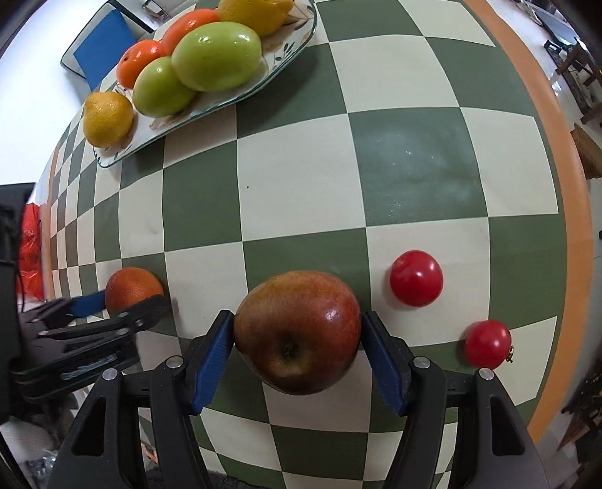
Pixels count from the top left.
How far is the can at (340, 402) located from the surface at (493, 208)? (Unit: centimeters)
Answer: Not in frame
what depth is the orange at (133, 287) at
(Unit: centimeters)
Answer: 14.3 centimetres
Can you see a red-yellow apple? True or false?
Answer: True
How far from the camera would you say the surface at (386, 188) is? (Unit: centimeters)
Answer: 12.9 centimetres
